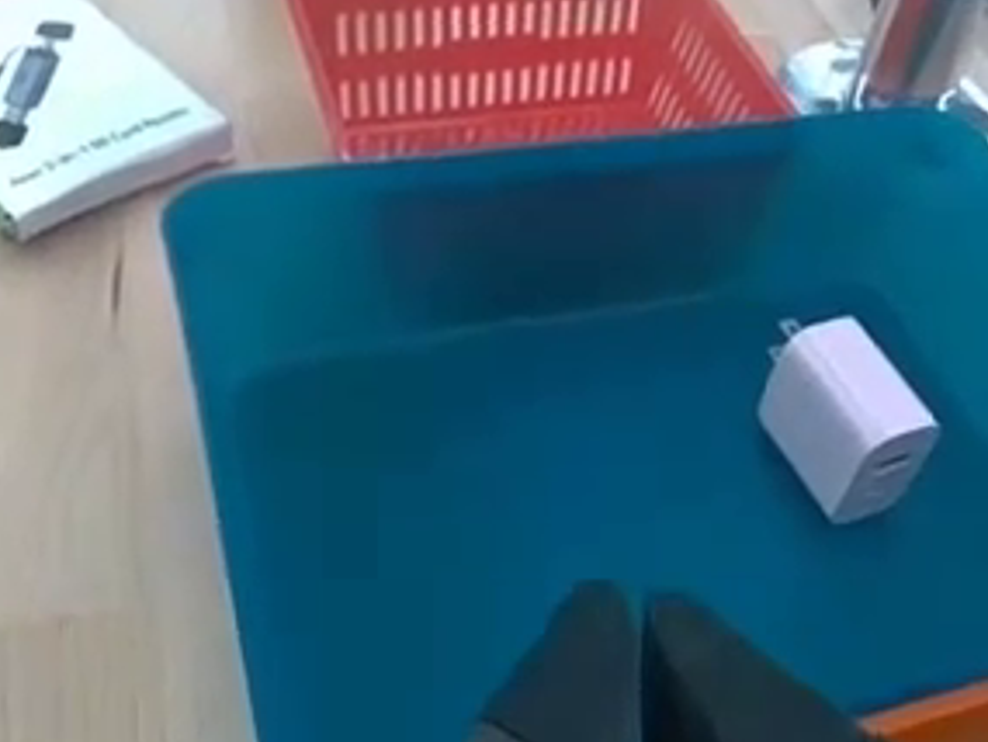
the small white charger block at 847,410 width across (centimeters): 6
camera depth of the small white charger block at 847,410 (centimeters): 31
